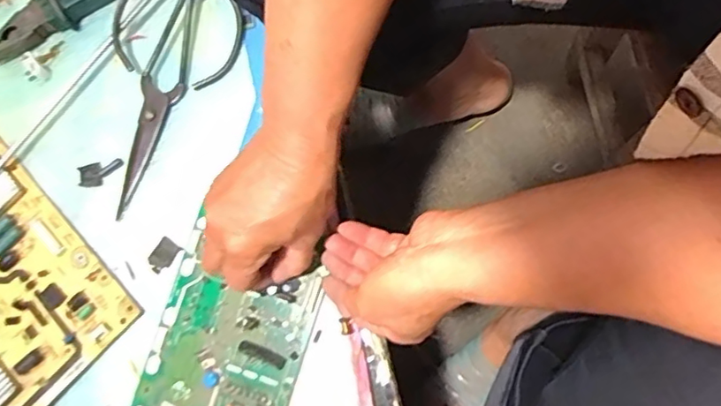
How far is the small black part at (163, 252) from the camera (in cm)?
44.5
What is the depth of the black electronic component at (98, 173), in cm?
46.7
